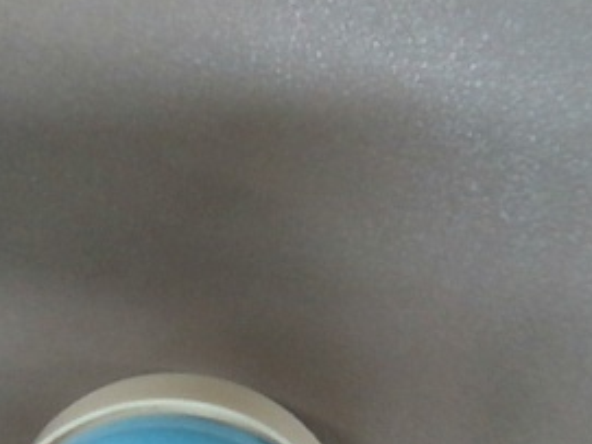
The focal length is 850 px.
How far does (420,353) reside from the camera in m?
0.145

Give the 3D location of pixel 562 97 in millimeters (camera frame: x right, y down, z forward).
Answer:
(43, -20, 139)

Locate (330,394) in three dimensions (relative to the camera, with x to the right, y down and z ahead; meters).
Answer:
(0.006, 0.030, 0.146)

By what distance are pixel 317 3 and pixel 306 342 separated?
0.056 meters

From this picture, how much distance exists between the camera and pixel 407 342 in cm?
14.5

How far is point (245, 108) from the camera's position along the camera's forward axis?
0.459ft

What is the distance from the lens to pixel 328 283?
0.470 feet

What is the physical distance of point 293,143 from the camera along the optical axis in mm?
140

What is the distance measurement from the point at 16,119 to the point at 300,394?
67mm

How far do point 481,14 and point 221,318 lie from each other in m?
0.066

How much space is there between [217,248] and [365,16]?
45mm

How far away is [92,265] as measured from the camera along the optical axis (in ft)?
0.470

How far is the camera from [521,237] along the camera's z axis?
0.142 metres

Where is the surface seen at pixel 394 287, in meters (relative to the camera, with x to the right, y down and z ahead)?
(0.017, 0.011, 0.143)

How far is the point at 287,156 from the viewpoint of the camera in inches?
5.54

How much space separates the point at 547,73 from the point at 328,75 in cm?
3.5

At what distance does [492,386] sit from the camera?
145mm

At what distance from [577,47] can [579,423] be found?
2.50 inches
